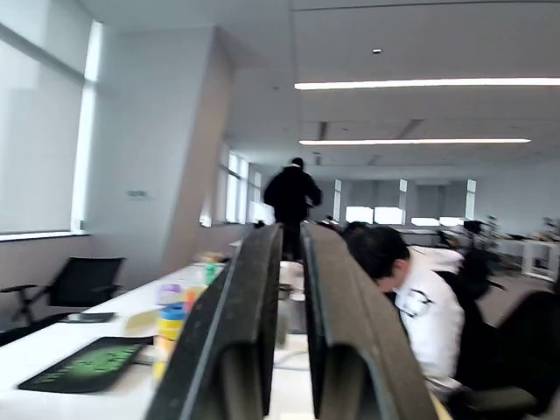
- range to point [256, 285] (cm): 6.4
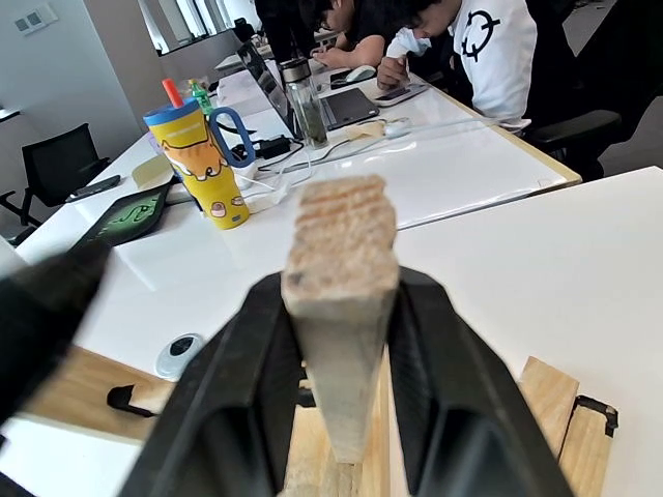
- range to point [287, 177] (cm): 67.9
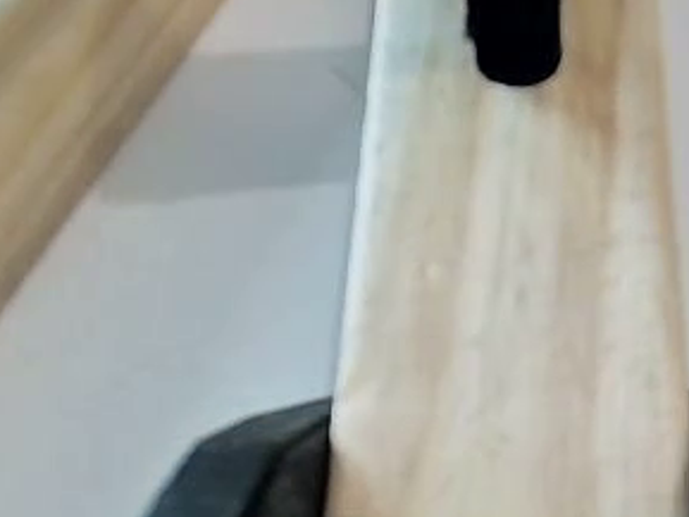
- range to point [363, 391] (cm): 8.8
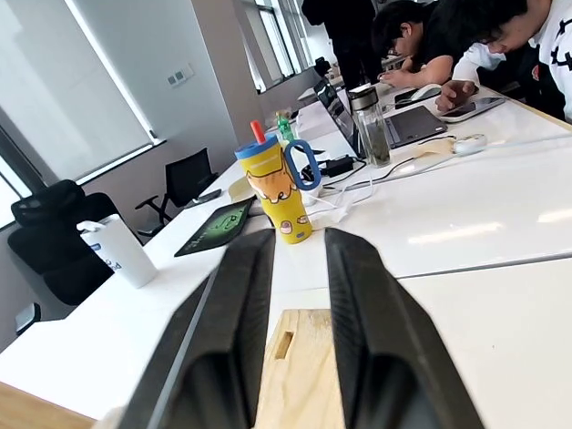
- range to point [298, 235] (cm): 54.5
